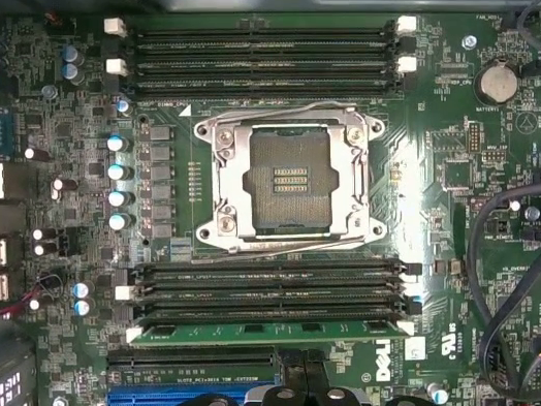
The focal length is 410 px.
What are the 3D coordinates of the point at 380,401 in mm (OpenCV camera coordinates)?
(62, 112, 225)

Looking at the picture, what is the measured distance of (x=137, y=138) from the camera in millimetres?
224

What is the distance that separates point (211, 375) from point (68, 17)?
21.2 cm

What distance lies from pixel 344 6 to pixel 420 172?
99mm

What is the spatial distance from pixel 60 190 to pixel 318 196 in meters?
0.136

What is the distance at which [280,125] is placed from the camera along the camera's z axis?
0.712ft

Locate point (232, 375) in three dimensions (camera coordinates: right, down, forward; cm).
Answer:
(-2.1, 9.7, 22.5)

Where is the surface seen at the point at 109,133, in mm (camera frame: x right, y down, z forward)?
(-87, -38, 225)

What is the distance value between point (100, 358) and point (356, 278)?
150 mm

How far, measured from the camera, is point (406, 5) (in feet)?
0.716

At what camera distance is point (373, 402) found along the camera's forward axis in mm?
225

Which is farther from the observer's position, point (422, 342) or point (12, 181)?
point (422, 342)

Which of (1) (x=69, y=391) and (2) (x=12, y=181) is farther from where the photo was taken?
(1) (x=69, y=391)

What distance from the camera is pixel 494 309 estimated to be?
22.3 cm

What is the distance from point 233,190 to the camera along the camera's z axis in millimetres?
216

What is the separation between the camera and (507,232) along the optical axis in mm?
221

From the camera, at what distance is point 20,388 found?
8.37 inches

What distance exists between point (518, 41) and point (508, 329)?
0.530 ft

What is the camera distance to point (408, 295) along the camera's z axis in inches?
8.19

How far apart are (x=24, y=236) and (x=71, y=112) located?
73 mm

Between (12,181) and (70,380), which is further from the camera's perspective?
(70,380)
